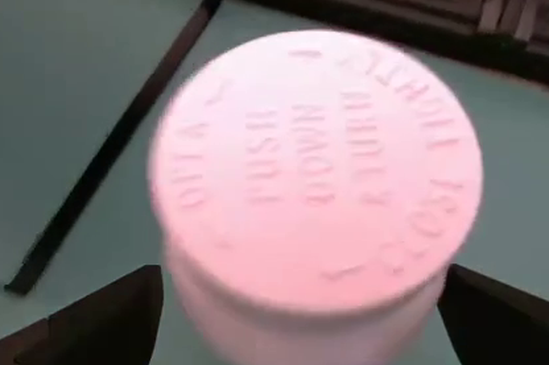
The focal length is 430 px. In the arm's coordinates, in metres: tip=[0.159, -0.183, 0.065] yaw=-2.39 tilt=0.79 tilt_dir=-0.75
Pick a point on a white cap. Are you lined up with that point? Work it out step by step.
White cap: pixel (316, 206)
Spot straight below the gripper: (299, 279)
Offset right in the image: about 0.002 m
Offset up in the image: about 0.001 m
Image right, in the arm's axes = (cos(yaw), sin(yaw)) = (cos(-2.39), sin(-2.39)) = (-0.731, -0.683)
Image up, in the arm's axes = (-sin(yaw), cos(yaw)) = (0.683, -0.731)
Move = offset right * image right + offset up * image up = 0.002 * (-0.731, -0.683) + 0.001 * (0.683, -0.731) = (-0.001, -0.002) m
Target = tip + move = (0.159, -0.183) + (-0.001, -0.002) = (0.158, -0.185) m
Length of the move = sqrt((-0.001)^2 + (-0.002)^2) = 0.002 m
Lined up (within 0.02 m)? 0.002 < 0.02, so yes
